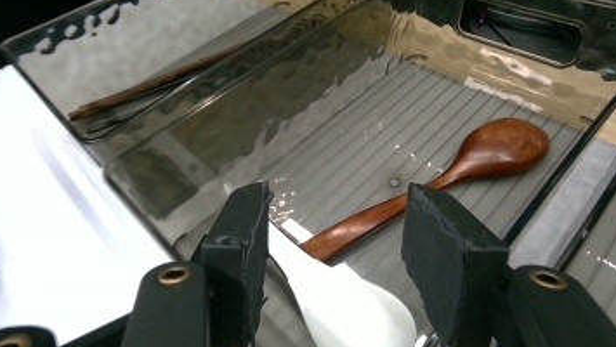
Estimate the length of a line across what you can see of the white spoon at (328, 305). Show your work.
Actual size ≈ 3.8 cm
Edge pixels: (309, 331), (354, 271)
Size in the image = √((354 − 309)² + (331 − 271)²) = 75 px
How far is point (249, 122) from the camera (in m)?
0.232
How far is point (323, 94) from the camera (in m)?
0.269
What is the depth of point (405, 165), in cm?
24.6
